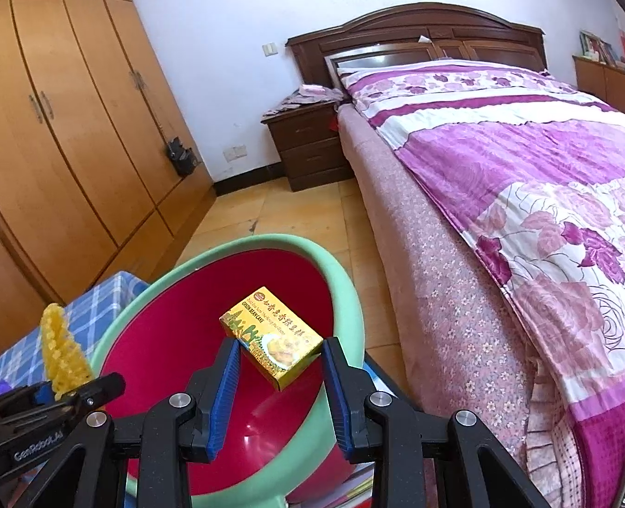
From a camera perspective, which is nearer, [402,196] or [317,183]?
[402,196]

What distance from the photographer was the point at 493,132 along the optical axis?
1.805 ft

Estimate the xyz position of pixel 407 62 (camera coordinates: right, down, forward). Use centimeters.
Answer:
(65.2, -124.6, 149.3)

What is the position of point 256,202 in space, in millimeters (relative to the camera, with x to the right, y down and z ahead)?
(-376, -353, 1901)

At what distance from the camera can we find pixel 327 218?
1486 mm

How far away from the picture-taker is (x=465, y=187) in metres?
0.400

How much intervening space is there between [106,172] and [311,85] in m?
1.286

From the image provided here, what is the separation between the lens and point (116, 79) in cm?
110.2

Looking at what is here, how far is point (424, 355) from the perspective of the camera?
0.348 metres

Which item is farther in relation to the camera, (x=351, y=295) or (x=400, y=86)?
(x=400, y=86)

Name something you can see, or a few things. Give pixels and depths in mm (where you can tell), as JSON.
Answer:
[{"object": "small yellow cake box", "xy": [271, 330], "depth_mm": 117}, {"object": "bed", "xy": [521, 163]}, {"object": "basin", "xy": [243, 244], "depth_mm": 270}]

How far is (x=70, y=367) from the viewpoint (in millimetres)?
123

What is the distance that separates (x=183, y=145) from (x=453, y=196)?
1.864 m

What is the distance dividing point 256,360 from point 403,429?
6.6 centimetres

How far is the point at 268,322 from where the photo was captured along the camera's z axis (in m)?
0.120

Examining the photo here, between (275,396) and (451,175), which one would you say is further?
(451,175)

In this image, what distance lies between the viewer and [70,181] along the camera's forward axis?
0.824 metres

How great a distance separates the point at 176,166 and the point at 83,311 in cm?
154.0
